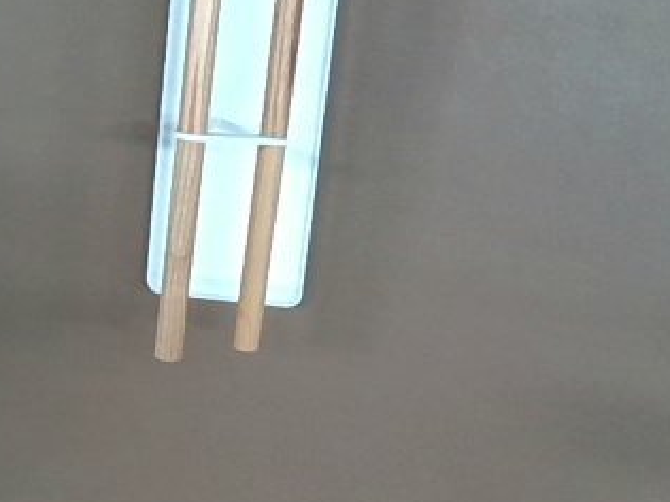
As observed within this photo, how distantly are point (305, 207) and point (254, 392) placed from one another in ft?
0.446

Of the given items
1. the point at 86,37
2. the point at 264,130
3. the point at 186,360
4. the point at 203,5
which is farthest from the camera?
the point at 186,360

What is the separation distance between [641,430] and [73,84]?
463 mm

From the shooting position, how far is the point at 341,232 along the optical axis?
55.9 cm

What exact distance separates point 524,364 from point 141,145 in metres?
0.304

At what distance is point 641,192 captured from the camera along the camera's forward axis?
0.567 metres

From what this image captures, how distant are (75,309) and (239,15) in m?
0.226

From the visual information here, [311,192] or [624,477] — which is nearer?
[311,192]

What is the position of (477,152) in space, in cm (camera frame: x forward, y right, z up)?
(55.4, 9.4, 6.6)

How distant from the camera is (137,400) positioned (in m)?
0.574

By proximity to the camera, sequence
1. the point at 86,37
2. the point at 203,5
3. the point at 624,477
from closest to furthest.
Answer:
the point at 203,5, the point at 86,37, the point at 624,477

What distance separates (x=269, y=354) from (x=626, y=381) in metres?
0.254

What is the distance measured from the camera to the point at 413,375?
58.3 centimetres

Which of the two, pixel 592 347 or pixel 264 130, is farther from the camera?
pixel 592 347

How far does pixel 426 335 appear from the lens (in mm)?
578

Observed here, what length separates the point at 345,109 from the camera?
1.781 feet

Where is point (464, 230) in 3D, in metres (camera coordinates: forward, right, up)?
(0.565, 0.087, 0.014)

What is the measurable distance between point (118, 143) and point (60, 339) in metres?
0.142

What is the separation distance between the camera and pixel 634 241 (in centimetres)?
57.4

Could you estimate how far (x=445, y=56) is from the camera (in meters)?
0.540

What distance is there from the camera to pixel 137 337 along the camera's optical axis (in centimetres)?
56.5

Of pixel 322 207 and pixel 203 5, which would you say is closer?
pixel 203 5

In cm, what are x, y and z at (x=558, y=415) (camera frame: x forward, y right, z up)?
(59.6, 15.8, -11.7)
